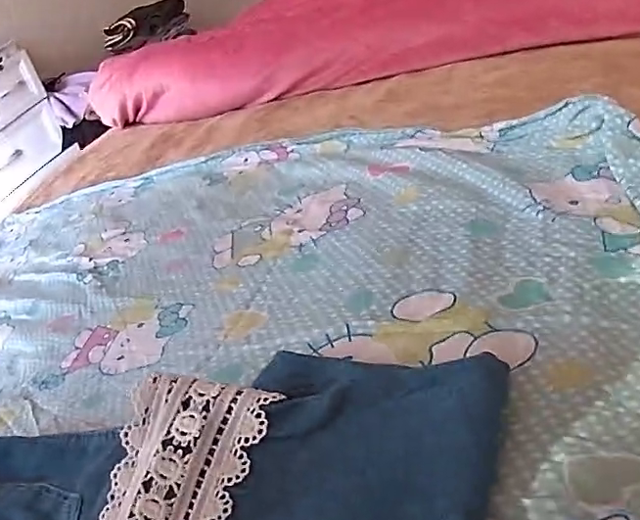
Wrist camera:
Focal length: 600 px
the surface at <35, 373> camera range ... 44.7 cm.
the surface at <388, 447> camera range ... 22.5 cm.
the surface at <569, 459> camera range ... 19.7 cm.
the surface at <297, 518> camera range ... 21.3 cm.
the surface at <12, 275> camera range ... 66.4 cm.
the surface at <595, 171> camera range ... 36.8 cm.
